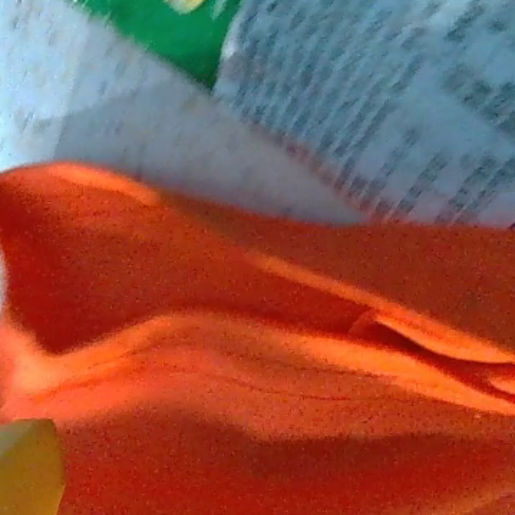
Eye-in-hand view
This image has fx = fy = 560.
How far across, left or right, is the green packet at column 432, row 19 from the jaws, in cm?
1.7 centimetres right
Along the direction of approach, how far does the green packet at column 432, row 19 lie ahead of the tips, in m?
approximately 0.009 metres
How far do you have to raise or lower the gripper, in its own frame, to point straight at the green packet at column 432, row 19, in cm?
6.6 centimetres up
